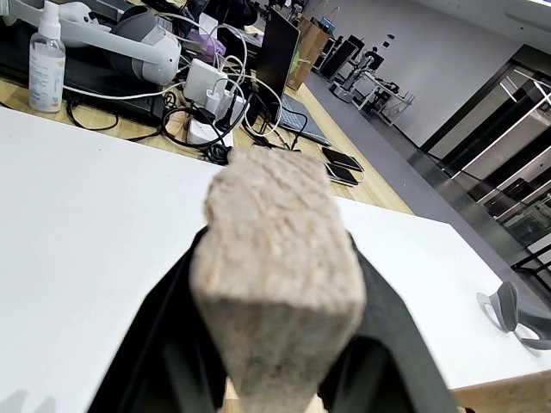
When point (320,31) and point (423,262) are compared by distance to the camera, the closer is point (423,262).
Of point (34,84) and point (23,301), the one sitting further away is point (34,84).
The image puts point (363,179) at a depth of 89 cm.
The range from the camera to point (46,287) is 23 cm.
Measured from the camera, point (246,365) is 6 cm away.
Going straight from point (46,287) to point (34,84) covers 29 cm.
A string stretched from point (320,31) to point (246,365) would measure 144 cm.
